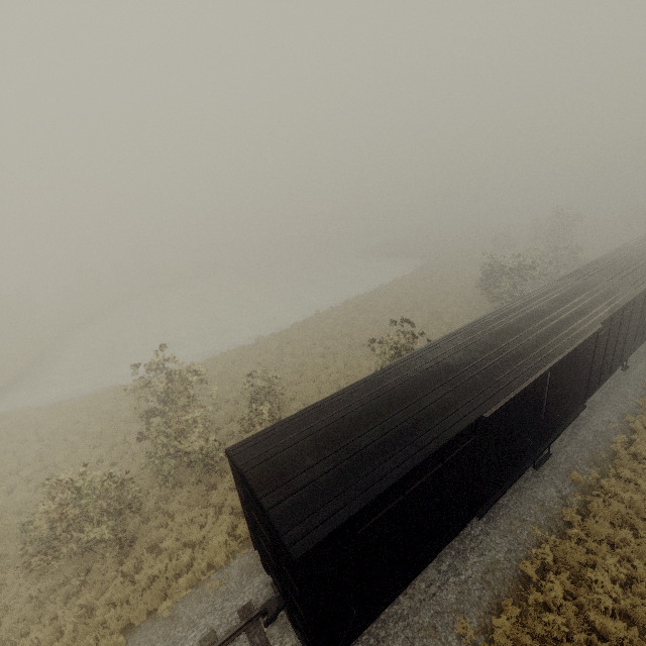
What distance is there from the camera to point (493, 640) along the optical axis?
811cm

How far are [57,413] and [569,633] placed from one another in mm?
26741

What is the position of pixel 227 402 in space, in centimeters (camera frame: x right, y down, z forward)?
(-594, 494, 2012)

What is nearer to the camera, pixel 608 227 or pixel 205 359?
pixel 205 359

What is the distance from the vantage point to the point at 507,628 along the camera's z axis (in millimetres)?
8070

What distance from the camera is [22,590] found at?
34.3 ft

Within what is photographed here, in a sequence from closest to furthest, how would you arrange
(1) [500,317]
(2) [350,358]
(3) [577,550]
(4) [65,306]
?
(3) [577,550], (1) [500,317], (2) [350,358], (4) [65,306]

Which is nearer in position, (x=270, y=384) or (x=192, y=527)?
(x=192, y=527)

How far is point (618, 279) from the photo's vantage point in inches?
611

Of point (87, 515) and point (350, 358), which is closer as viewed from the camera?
point (87, 515)

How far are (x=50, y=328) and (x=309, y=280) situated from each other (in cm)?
3355

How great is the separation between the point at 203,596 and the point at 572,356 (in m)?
14.1

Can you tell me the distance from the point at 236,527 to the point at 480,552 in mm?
8369

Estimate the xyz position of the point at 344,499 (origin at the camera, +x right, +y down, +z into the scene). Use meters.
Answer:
(0.42, 3.41, 6.26)

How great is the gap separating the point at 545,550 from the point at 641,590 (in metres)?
2.21

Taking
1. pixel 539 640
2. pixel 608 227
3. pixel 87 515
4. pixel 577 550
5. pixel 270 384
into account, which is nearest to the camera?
pixel 539 640

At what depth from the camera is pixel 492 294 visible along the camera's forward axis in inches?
1088

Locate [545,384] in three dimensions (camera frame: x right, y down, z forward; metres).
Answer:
(7.03, 1.93, 10.20)

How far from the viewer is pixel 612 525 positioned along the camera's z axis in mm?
10508

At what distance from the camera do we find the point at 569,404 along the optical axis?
12.1m
